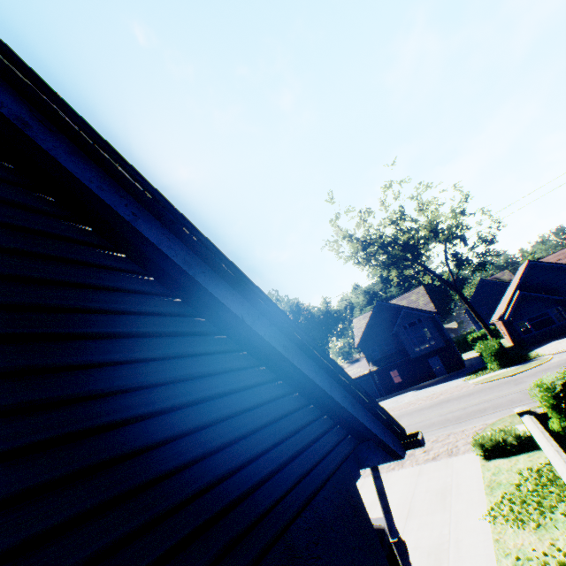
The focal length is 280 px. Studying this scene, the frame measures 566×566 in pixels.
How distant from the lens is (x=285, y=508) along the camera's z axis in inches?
79.0

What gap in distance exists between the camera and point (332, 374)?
265 centimetres

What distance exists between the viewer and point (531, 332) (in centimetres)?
3734

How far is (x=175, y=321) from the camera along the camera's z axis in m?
2.06

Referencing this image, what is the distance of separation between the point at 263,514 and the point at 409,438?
94.1 inches

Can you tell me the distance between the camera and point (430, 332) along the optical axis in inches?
1324

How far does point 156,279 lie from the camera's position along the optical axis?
211cm

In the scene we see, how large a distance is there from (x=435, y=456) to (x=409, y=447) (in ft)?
35.9

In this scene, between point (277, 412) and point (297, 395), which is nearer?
point (277, 412)

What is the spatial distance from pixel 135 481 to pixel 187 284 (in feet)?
3.53

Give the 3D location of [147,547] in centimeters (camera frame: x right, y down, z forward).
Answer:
(-61, 120, 128)

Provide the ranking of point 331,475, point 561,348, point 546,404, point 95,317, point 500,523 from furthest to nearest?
point 561,348, point 546,404, point 500,523, point 331,475, point 95,317

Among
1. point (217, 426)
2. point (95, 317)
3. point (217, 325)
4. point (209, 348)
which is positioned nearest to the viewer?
point (95, 317)

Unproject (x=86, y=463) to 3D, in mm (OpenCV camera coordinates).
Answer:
(-875, 804, 1258)

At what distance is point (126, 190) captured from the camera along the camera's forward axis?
172cm

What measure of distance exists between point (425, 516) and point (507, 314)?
2935cm

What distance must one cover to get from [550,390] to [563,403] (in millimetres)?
453

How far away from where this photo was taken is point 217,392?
2043 millimetres

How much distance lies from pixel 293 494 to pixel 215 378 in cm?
106

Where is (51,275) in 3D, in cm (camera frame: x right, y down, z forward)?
(-126, -4, 154)

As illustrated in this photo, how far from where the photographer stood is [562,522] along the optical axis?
591 cm

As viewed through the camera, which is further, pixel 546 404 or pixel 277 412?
pixel 546 404

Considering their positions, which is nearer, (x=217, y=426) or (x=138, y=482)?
(x=138, y=482)
